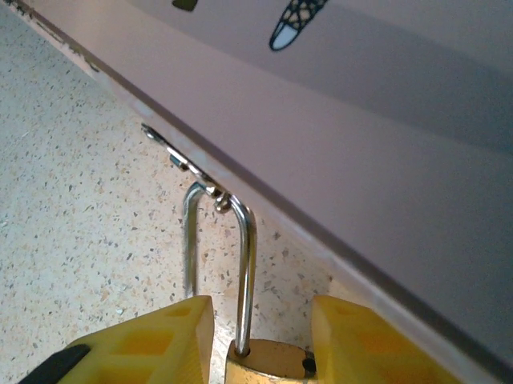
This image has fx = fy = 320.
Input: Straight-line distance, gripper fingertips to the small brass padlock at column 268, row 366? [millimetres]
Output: 17 mm
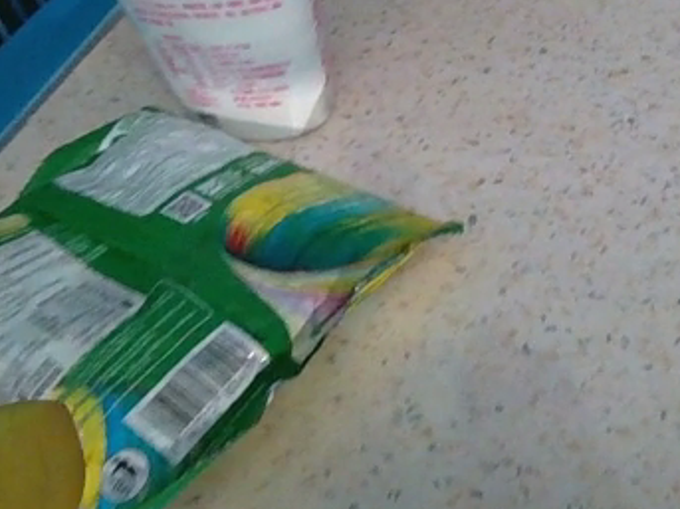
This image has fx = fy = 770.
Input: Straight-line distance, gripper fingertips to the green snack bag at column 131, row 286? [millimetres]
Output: 162 mm
